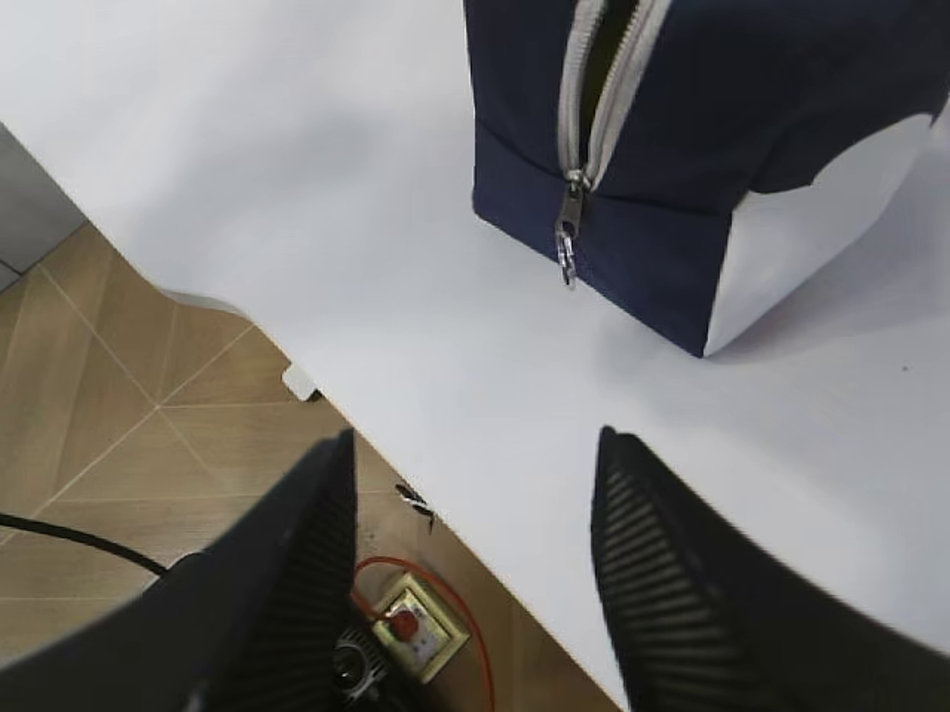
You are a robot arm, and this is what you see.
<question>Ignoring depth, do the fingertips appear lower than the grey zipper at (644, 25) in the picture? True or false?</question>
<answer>True.</answer>
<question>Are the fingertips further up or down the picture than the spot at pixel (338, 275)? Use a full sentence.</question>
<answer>In the picture, the fingertips appear further down.</answer>
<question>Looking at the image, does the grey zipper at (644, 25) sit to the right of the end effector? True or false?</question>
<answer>True.</answer>
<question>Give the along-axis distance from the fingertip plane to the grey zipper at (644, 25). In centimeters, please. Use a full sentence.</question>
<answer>Along the gripper's pointing direction, the grey zipper at (644, 25) lies ahead of the fingertips by 10.6 cm.</answer>
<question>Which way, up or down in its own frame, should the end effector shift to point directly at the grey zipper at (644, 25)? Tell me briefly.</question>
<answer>Go up.</answer>
